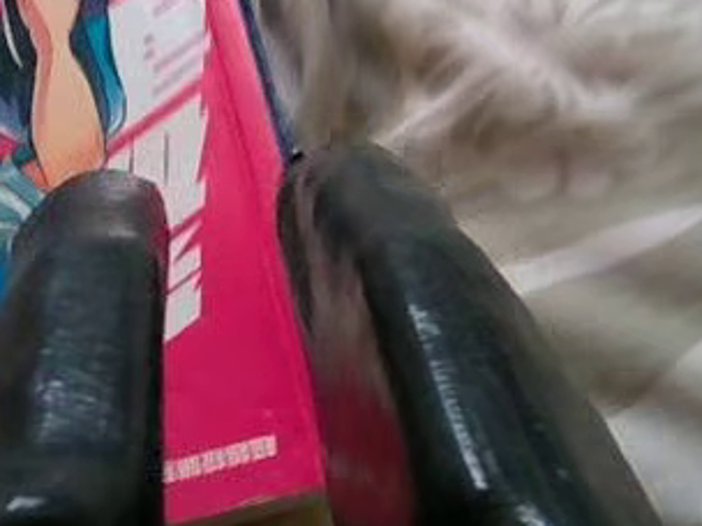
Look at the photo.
Along the camera's viewing axis, the spot at pixel column 446, row 171 is 15.5 cm out.
Seen from the camera, the spot at pixel column 345, row 56 lies at a depth of 16.6 cm.
The spot at pixel column 432, row 178 appears at a camera distance of 15.5 cm.
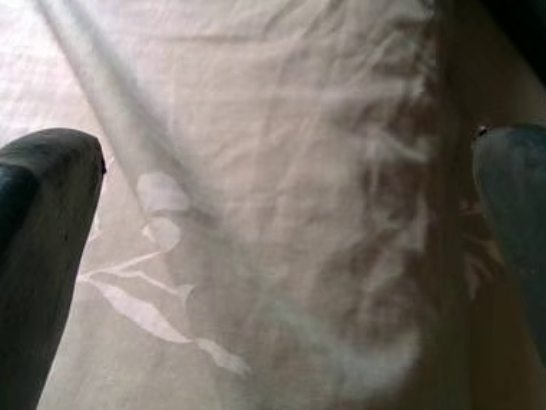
Along the camera's viewing axis, the spot at pixel column 409, row 113 is 24.3 cm out.
Seen from the camera, the spot at pixel column 436, row 128 lies at a depth of 25.5 cm.
The spot at pixel column 381, row 52 appears at a camera distance of 25.6 cm.
